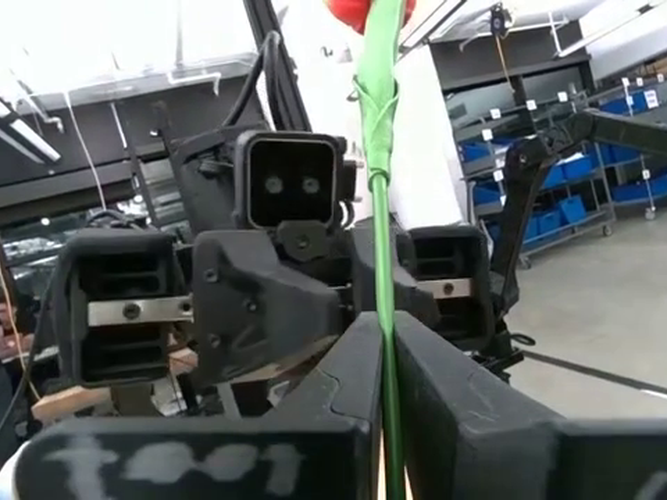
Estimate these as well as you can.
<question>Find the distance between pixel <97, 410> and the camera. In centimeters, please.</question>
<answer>176.1 cm.</answer>
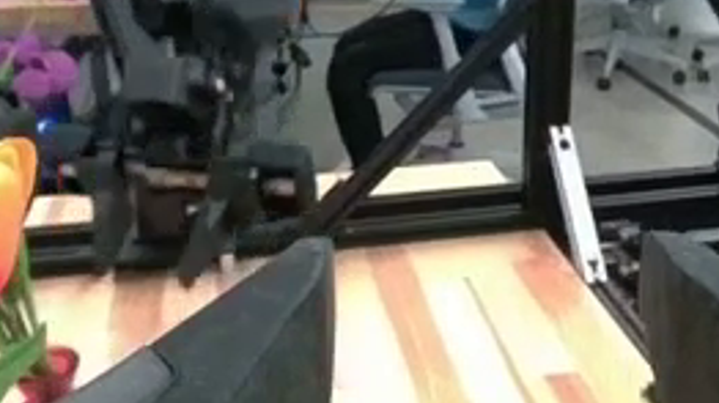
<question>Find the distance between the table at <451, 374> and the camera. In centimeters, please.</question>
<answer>66.8 cm.</answer>
